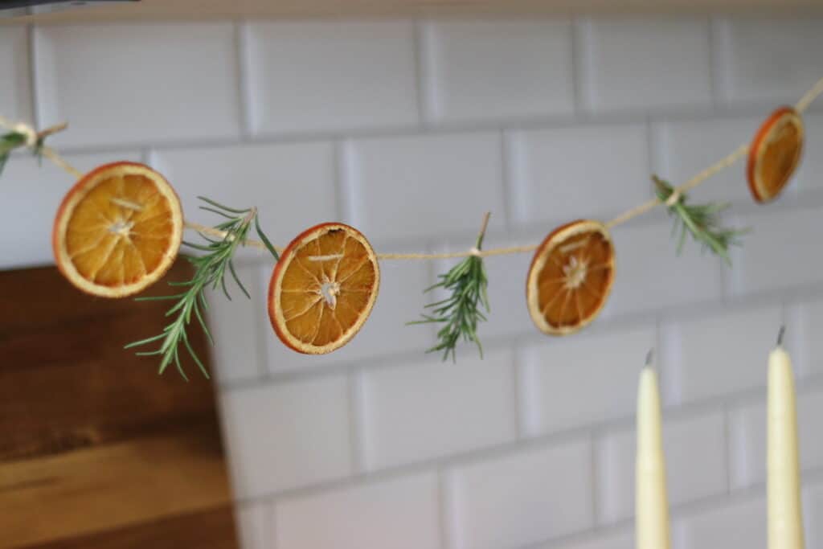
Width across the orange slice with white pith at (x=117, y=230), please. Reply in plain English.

The orange slice with white pith at (x=117, y=230) measures 2.6 inches across.

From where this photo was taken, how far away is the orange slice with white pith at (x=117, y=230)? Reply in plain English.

Along the camera's viewing axis, the orange slice with white pith at (x=117, y=230) is 32.2 inches out.

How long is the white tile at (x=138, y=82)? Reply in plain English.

Lengthwise, the white tile at (x=138, y=82) comes in at around 5.0 inches.

